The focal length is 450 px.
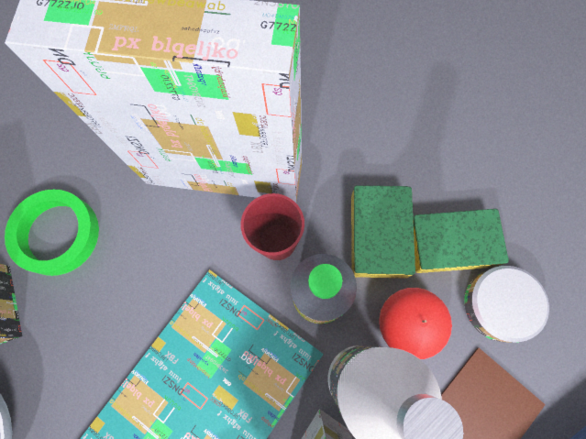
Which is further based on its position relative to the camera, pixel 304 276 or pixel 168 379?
pixel 168 379

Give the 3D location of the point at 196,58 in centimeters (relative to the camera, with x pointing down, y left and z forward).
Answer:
(-10.8, 6.5, 30.1)

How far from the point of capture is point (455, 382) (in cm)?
50.8

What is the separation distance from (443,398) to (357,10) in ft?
1.73

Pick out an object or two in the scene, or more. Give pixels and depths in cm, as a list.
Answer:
- can (506, 304): 50.0 cm
- sponge (382, 232): 52.4 cm
- bottle (323, 288): 39.9 cm
- cup (272, 225): 56.3 cm

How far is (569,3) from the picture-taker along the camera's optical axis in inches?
25.28

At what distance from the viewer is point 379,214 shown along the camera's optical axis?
53.0cm

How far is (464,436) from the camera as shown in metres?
0.49

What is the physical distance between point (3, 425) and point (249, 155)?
0.37 meters

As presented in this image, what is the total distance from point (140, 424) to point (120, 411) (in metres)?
0.03

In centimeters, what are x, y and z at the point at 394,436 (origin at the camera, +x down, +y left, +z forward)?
(13.9, -6.5, 28.8)

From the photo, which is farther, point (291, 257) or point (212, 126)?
point (291, 257)

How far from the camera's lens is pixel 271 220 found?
547 mm

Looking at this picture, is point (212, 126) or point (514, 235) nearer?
point (212, 126)

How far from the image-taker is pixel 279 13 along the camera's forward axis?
0.31 meters

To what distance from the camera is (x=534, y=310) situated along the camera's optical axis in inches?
19.61

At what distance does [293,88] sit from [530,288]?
0.36m

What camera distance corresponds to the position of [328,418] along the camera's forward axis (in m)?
0.48
